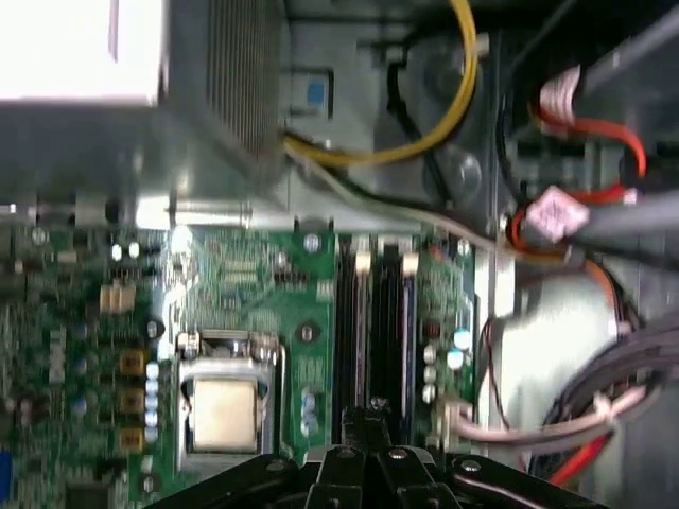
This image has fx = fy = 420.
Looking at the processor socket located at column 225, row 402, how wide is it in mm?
Approximately 30 mm
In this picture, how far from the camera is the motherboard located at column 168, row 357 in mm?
Approximately 201 mm
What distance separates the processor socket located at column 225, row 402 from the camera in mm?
Approximately 198 mm
